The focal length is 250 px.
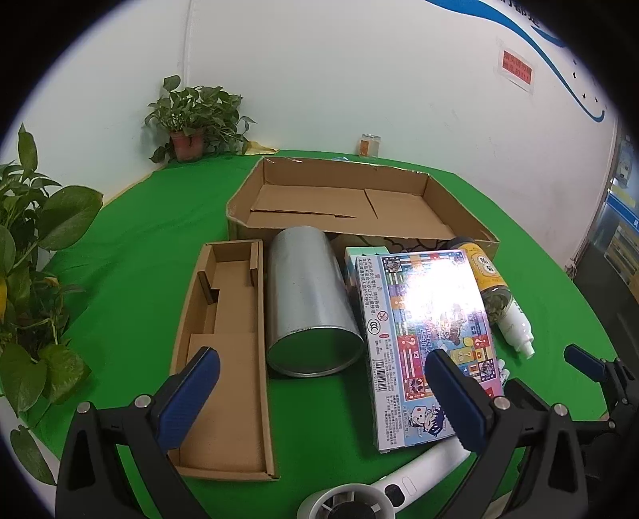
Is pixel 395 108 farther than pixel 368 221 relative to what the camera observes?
Yes

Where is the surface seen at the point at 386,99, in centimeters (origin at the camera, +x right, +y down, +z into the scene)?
(28.8, -76.5, 84.7)

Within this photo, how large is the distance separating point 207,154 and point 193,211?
23.48 inches

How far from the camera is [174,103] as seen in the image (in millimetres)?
626

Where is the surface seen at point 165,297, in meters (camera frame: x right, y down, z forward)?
(-0.227, 0.033, 0.310)

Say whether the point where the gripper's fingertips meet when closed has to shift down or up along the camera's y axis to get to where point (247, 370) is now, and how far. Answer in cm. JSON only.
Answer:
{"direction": "down", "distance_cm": 4.3}

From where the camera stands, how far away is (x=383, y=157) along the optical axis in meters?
1.024

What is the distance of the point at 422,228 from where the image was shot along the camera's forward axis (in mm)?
477

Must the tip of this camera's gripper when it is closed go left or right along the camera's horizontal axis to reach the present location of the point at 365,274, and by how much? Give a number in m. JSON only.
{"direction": "right", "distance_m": 0.042}

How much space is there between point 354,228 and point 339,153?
0.734 m

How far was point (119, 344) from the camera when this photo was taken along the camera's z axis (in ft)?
0.768

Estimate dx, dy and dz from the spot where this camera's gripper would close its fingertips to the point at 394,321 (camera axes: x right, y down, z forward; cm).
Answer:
(6.4, 0.5, 7.4)

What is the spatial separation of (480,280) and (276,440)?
28.0 centimetres

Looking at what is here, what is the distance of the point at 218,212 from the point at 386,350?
1.577 ft

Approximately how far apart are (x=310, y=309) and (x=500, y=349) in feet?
0.935

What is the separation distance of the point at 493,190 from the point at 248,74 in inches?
54.75

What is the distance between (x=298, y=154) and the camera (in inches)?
38.03

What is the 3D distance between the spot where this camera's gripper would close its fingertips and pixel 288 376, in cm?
13.4

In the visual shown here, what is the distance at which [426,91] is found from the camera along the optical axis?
803 mm

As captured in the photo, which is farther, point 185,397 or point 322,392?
point 322,392

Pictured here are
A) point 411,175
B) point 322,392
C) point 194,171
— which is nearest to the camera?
point 322,392

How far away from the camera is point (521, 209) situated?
115.2 centimetres

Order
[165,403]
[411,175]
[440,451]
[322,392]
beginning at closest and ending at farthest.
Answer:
[165,403]
[440,451]
[322,392]
[411,175]

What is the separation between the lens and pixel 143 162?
2.407ft

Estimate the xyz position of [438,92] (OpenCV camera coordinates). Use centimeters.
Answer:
(53.6, -83.2, 79.8)

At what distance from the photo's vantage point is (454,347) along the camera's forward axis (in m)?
0.187

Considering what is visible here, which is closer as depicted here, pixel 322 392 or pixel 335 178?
pixel 322 392
